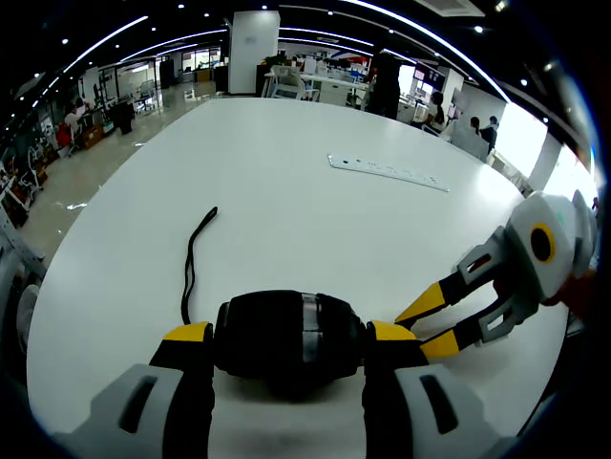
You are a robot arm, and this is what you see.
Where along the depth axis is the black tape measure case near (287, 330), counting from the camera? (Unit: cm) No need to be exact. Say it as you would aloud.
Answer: Seven centimetres
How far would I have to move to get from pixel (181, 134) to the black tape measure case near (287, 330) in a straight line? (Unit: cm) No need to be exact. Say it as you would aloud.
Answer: Fifty centimetres
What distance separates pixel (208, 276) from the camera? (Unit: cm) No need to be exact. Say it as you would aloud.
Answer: Seventeen centimetres
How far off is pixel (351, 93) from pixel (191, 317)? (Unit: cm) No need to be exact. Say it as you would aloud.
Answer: Three hundred forty-nine centimetres
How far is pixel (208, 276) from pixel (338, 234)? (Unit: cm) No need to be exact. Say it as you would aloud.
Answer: Fifteen centimetres
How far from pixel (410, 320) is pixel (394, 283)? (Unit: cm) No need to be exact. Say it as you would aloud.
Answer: Six centimetres
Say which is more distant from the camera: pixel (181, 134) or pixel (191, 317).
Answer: Pixel (181, 134)
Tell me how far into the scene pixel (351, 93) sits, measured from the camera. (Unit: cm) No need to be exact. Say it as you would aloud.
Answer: Two hundred fifty-eight centimetres
